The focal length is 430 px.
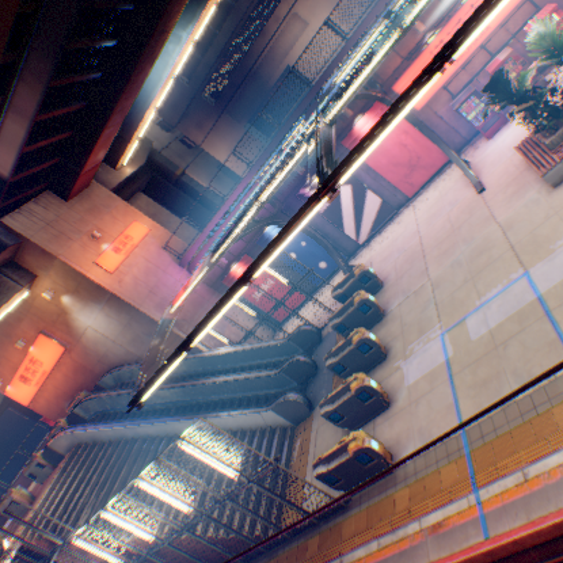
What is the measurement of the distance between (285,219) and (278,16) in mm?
24078

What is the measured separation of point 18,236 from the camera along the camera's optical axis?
20.6 metres

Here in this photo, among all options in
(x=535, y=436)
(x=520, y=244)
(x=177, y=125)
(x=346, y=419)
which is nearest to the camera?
(x=535, y=436)

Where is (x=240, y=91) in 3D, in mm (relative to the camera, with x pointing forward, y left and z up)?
(38662, 3783, 17926)

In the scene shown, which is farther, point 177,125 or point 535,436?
point 177,125

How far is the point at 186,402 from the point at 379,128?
1829 cm

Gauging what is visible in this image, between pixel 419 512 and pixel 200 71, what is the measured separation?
38585 millimetres

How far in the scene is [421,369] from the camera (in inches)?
521

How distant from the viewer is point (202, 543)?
1602 centimetres

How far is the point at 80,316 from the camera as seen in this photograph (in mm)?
23066

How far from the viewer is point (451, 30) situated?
15.8 m

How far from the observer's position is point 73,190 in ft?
74.8

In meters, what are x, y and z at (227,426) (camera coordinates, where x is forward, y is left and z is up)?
(18.85, 2.19, -5.76)

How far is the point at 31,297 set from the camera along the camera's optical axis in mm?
22853

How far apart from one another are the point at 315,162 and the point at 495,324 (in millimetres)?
7265

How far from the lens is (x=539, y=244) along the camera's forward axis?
38.4ft

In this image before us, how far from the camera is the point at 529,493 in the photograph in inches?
340

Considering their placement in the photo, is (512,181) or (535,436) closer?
(535,436)

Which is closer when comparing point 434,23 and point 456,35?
point 456,35

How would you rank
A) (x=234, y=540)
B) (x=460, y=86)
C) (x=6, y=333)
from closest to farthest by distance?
(x=234, y=540) < (x=460, y=86) < (x=6, y=333)

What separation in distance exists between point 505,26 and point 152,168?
25.1 metres

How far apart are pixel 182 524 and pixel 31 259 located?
1400 centimetres

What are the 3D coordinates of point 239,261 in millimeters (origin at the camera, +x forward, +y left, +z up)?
(24383, 2316, 1299)
